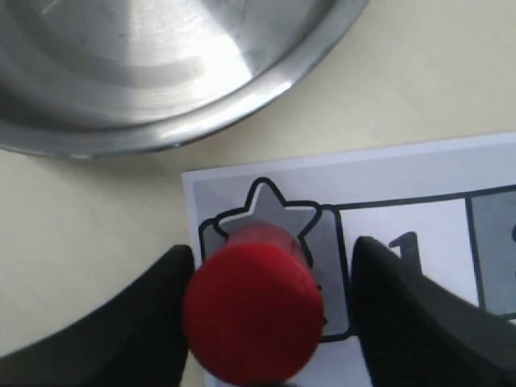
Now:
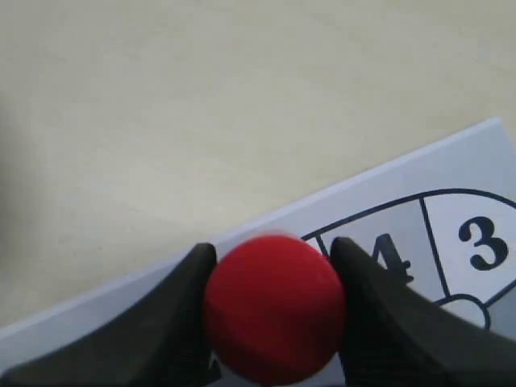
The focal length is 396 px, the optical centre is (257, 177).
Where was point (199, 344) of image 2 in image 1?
on the gripper
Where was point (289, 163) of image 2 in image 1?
out of view
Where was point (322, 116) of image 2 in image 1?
out of view
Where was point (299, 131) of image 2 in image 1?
out of view
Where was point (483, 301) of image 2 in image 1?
out of view
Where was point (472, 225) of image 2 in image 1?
out of view
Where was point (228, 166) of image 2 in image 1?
out of view
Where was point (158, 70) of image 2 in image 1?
out of view
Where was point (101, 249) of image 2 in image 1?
[468, 95]
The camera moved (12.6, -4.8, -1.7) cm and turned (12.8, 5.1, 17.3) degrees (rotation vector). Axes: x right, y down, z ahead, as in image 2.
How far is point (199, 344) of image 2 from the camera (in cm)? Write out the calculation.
Match in image 1: it moves with the camera, so can't triangulate
Depth by eye ≈ 9.4 cm
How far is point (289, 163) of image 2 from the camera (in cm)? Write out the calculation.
Match in image 1: out of view, so can't triangulate
Depth by eye ≈ 18.6 cm
